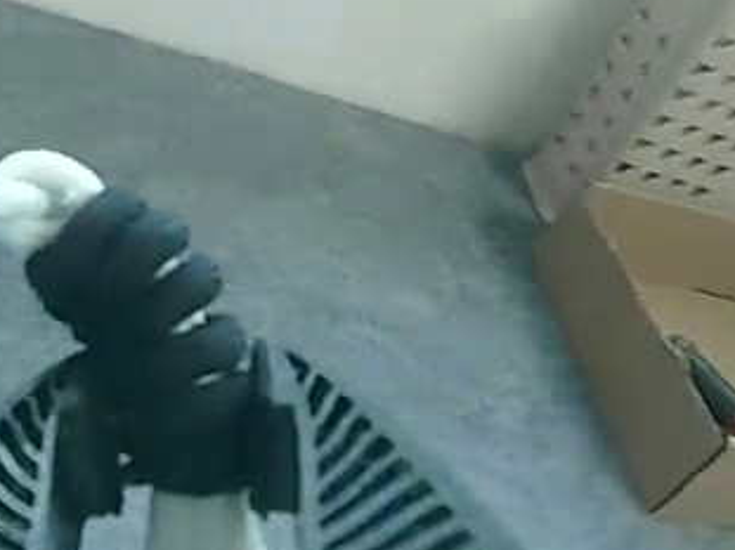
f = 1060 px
Checking the spot at pixel (665, 208) against the spot at pixel (589, 352), the farther from the camera turns out to be the spot at pixel (665, 208).
From the viewpoint of this photo, the spot at pixel (476, 263) is 54 cm away.
The depth of the pale perforated holder at (703, 76) is 56 cm.
Out of the spot at pixel (724, 230) and the spot at pixel (580, 239), closest to the camera is the spot at pixel (580, 239).
The depth of the spot at pixel (509, 67) is 63 cm.
Looking through the camera, the spot at pixel (381, 5) is about 58 cm away.
